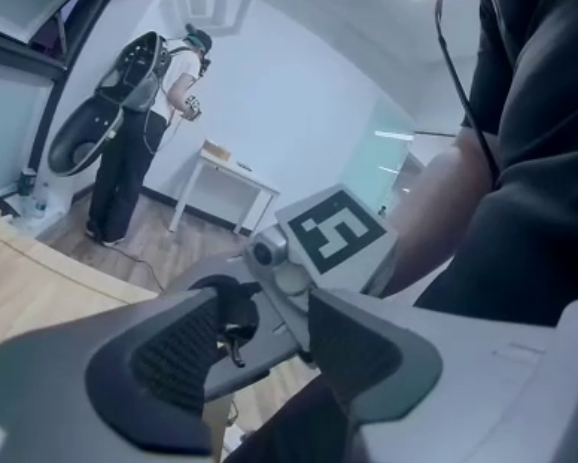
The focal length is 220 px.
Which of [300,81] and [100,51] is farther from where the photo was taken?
[300,81]

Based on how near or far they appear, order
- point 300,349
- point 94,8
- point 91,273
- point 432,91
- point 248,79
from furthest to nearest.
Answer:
1. point 432,91
2. point 248,79
3. point 94,8
4. point 91,273
5. point 300,349

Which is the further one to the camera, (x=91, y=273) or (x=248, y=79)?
(x=248, y=79)

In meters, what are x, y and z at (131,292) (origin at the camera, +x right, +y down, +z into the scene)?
(-0.193, 0.086, 0.246)

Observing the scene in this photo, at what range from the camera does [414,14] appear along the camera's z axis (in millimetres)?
1805

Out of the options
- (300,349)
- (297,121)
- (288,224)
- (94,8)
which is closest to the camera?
(300,349)

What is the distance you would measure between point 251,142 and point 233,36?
1.25 meters

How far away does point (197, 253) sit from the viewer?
75.00 inches

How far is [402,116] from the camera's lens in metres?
2.98

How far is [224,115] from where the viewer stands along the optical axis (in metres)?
2.15

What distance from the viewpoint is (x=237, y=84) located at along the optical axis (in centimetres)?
205.3

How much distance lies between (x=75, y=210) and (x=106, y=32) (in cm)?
132.8

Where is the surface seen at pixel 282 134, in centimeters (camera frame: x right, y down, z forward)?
(-6.5, -113.8, 247.2)

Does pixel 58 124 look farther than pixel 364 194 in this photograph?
No

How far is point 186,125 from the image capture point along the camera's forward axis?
80.80 inches

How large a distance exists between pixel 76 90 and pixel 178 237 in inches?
57.42

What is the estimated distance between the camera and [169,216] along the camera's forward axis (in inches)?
85.64

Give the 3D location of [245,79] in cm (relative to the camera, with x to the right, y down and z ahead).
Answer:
(-46.4, -166.2, 205.9)

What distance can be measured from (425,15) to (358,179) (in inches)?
93.10

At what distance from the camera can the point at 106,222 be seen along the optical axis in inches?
49.71

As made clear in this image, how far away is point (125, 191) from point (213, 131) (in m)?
1.30

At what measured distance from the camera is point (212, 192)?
8.126 feet

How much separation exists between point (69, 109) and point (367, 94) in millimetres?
3277
